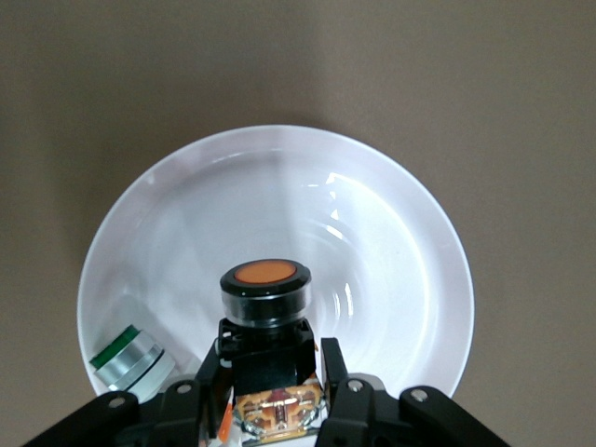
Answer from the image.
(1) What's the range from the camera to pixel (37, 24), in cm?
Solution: approx. 16.0 centimetres
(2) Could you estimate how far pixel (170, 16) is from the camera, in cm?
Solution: approx. 16.2 centimetres
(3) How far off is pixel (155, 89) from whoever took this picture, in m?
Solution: approx. 0.166 metres
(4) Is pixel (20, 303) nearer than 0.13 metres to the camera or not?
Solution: no
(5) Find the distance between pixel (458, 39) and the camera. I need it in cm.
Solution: approx. 16.9 centimetres
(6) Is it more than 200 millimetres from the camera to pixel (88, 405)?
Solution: no
